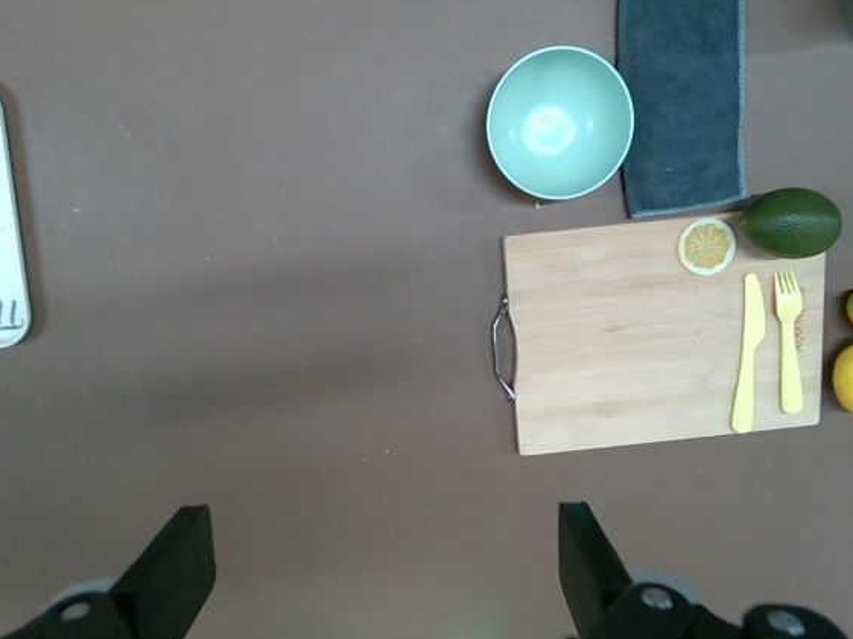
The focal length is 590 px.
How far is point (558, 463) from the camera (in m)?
0.640
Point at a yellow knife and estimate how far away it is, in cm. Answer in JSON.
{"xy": [742, 422], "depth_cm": 62.3}
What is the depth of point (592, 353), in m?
0.609
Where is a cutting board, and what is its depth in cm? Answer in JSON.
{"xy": [627, 338], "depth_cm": 60.7}
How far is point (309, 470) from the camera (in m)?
0.636
